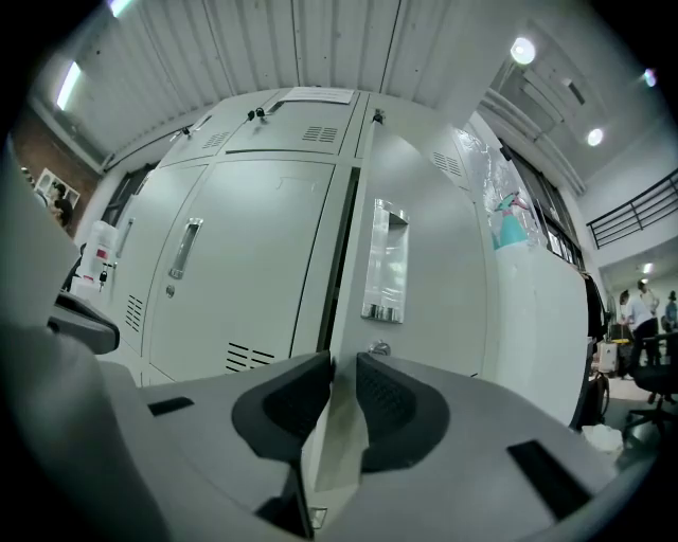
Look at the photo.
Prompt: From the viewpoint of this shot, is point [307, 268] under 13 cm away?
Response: no

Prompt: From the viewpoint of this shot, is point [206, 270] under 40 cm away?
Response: yes

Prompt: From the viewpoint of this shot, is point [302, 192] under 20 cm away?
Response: no

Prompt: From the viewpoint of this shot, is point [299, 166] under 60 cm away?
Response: yes

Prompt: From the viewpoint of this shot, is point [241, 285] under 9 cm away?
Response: no

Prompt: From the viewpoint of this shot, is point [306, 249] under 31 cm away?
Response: yes

